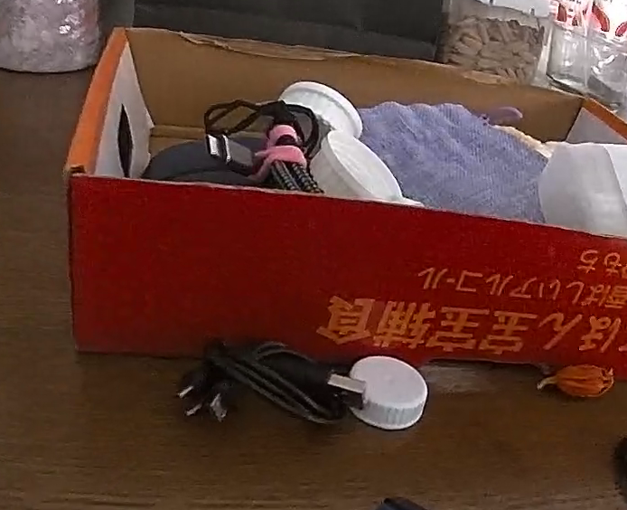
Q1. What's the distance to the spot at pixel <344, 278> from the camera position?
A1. About 22.8cm.

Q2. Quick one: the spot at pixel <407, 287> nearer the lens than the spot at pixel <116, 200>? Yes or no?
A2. No

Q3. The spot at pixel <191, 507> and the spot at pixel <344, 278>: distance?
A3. Just about 9.1cm.

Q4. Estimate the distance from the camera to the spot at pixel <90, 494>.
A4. It's roughly 18.0cm from the lens.

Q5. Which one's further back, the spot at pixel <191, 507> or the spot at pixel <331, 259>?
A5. The spot at pixel <331, 259> lies farther out.

